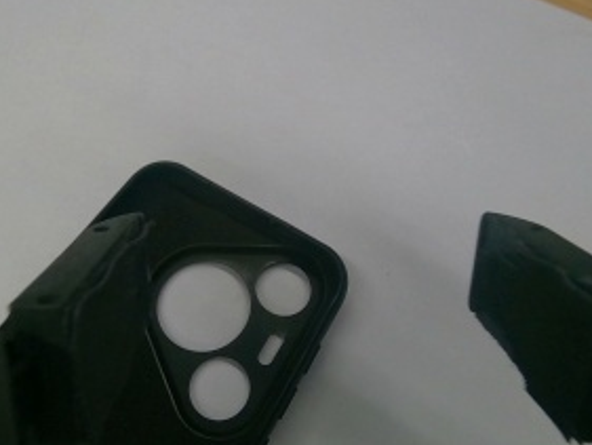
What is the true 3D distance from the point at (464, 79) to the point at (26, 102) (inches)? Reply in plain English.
About 7.0 inches apart.

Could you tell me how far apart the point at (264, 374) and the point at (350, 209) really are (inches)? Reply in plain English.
roughly 2.5 inches

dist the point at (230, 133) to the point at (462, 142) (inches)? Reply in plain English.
Looks like 3.5 inches.

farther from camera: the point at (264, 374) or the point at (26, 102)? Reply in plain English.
My answer is the point at (26, 102).

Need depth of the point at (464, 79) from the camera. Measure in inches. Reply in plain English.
About 7.7 inches from the camera.

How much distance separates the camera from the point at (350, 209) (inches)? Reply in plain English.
Roughly 6.4 inches.

